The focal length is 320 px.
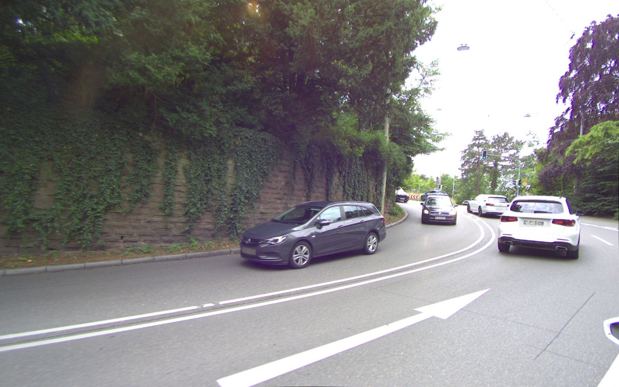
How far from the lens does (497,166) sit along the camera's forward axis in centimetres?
6354

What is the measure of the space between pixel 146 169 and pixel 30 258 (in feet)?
10.4

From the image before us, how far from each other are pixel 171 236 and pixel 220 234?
138 centimetres

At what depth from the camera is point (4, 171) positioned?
7369 mm

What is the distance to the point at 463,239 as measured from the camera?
11411 millimetres

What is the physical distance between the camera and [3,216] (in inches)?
286

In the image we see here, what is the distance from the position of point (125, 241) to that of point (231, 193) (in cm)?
315

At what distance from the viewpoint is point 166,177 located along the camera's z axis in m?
9.04

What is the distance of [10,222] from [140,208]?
262 cm

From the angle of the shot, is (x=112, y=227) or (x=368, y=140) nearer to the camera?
(x=112, y=227)

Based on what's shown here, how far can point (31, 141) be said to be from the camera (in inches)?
299

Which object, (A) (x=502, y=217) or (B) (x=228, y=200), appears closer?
(A) (x=502, y=217)

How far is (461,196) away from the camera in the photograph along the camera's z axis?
3015 inches

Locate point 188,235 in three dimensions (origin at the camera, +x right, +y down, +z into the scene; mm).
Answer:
(-3601, 1112, 9231)

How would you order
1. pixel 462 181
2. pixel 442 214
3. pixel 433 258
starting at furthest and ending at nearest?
pixel 462 181 → pixel 442 214 → pixel 433 258

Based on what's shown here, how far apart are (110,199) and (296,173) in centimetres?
599

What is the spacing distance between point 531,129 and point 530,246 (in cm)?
3387

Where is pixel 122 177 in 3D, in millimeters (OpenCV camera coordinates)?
(-5083, -481, 8536)

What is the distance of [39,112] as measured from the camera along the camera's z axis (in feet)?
25.3

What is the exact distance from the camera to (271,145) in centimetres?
1103

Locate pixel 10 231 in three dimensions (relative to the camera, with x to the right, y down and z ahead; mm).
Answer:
(-6990, 788, 7354)

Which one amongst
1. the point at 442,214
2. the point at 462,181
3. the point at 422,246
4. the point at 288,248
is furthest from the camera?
the point at 462,181

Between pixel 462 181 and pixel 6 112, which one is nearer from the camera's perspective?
pixel 6 112
